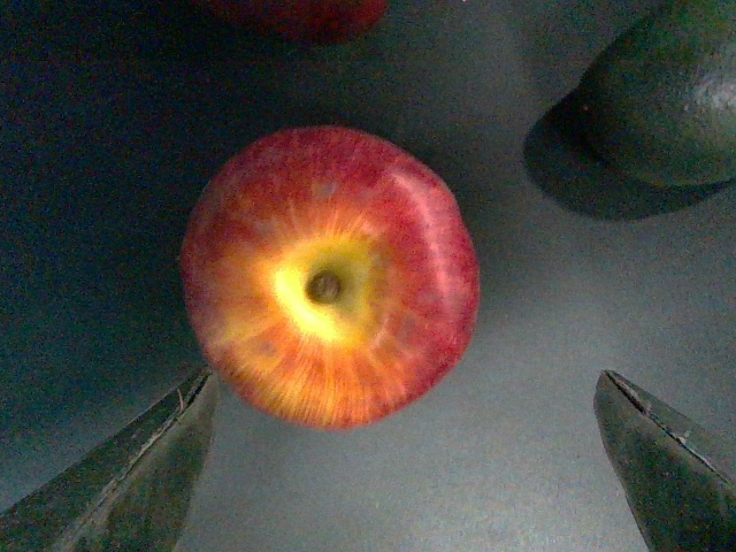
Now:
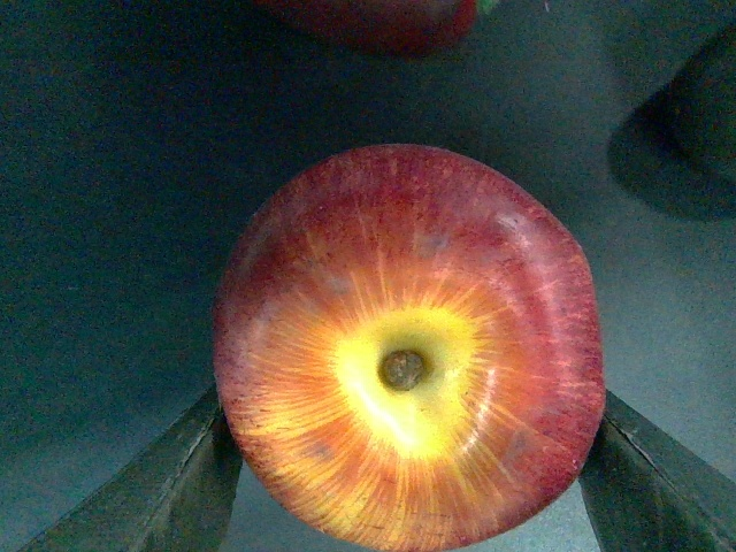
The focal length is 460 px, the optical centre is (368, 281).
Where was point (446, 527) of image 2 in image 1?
moved
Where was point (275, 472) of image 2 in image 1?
moved
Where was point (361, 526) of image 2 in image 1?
moved
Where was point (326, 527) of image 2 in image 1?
moved
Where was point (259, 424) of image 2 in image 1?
moved
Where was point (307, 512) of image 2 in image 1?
moved
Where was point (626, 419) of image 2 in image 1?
on the gripper
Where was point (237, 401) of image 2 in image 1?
moved
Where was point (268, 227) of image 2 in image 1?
moved
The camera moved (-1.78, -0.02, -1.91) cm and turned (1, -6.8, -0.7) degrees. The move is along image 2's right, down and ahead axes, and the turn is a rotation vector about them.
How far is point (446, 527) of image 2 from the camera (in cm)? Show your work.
In image 1: it moved, so can't triangulate
Depth: about 7.0 cm
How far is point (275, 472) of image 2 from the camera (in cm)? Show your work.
In image 1: it moved, so can't triangulate
Depth: about 7.2 cm
